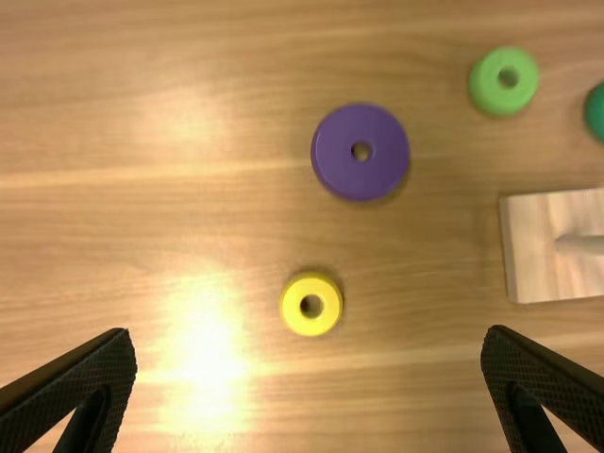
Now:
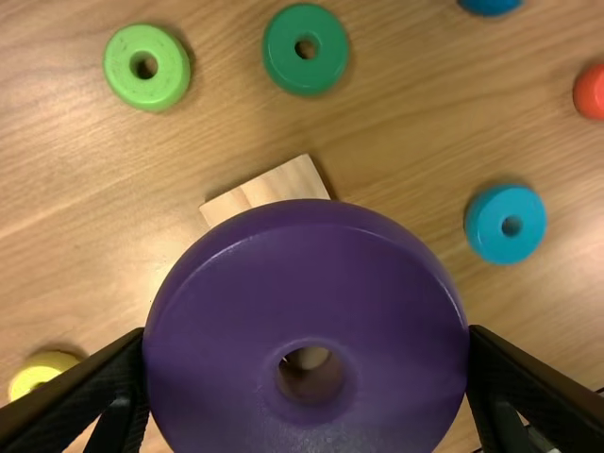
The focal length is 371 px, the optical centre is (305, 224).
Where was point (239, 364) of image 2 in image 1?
out of view
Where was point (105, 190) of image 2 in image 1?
[422, 159]
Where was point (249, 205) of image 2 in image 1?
[547, 212]
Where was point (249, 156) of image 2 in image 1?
[543, 176]
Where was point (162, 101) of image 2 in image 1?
[509, 108]
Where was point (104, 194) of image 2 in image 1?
[420, 162]
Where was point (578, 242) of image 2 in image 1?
out of view
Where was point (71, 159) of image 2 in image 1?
[408, 126]
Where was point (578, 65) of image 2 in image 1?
out of view
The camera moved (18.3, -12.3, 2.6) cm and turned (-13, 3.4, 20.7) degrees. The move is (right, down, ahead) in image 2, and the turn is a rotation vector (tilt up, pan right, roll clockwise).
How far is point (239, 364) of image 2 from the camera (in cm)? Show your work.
In image 1: out of view, so can't triangulate
Estimated depth ~ 7.7 cm
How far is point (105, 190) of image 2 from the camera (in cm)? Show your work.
In image 1: (422, 159)
Lens distortion: small
Without the rotation = (422, 159) rotated by (13, -3.4, -20.7) degrees = (359, 34)
Shift in x = 359 - 105 = 254 px
Pixels from centre = 359 - 305 = 54 px
Depth = (focal length * move right - pixels from centre * move ahead) / shift = (371 * 18.3 - 54 * 2.6) / 254 = (6789.3 - 140.4) / 254 = 6648.9 / 254 = 26.2 cm
